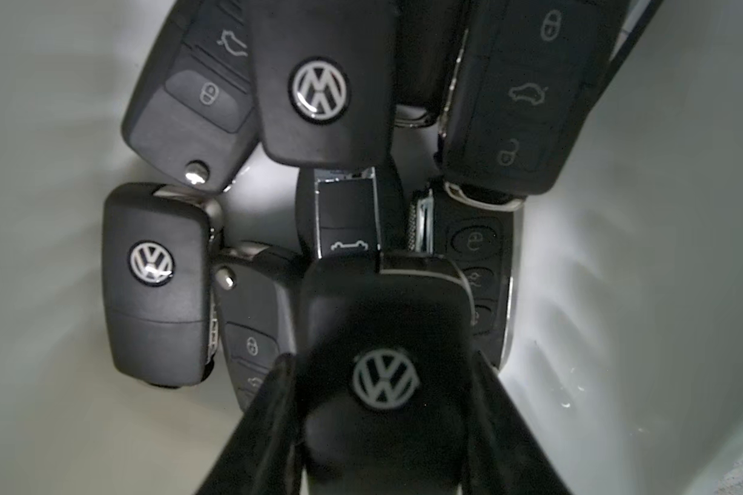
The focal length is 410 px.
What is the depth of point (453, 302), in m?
0.086
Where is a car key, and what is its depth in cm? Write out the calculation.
Pixel: (160, 227)
Edges: (155, 385), (163, 185)
Span in the image = √((163 − 155)² + (385 − 185)²) = 200 px
True span ≈ 6.3 cm
Depth = focal length × true span ÷ span in the image = 410 × 6.3 ÷ 200 = 12.9 cm
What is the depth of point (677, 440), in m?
0.100
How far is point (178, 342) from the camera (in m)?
0.133
